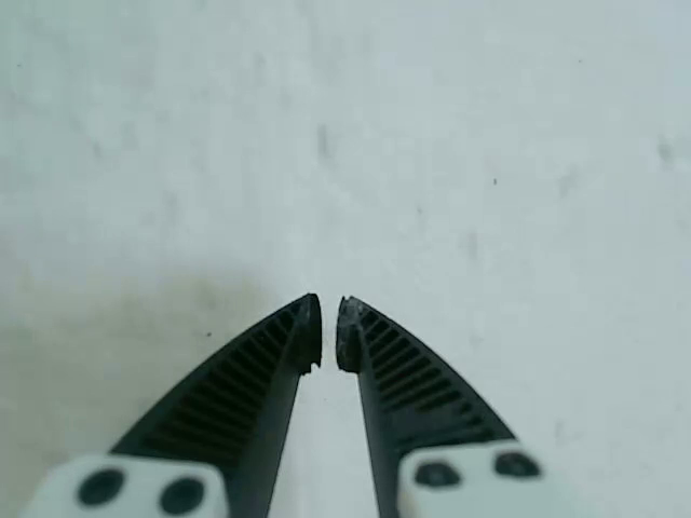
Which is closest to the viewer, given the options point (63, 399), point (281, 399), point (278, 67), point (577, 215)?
point (281, 399)

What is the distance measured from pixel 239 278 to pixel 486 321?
0.287ft

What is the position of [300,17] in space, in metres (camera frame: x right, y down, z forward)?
(-0.013, -0.079, 0.166)

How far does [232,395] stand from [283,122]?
9.4cm

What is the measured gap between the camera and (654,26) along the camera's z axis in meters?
0.225

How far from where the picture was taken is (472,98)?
18.4 centimetres

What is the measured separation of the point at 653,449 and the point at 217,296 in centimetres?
17.5

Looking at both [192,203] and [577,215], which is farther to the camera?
[577,215]

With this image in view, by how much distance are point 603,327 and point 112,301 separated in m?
0.173

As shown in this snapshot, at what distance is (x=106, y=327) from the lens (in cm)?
13.3

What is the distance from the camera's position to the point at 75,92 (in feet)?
0.457

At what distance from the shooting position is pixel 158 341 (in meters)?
0.137

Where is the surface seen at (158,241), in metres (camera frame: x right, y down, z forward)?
(-0.052, -0.003, 0.141)

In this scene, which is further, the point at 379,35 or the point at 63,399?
the point at 379,35

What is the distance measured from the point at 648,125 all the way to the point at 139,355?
0.723 feet

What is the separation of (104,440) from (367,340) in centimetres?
7.6

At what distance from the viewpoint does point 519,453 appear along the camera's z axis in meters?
0.076

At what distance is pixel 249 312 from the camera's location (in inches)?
5.76

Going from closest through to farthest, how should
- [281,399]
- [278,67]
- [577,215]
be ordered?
1. [281,399]
2. [278,67]
3. [577,215]

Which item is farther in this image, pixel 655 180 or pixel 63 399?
pixel 655 180

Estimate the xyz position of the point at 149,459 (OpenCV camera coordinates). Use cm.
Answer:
(-3.0, 3.3, 7.9)

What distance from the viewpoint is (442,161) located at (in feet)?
0.579

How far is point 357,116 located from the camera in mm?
168
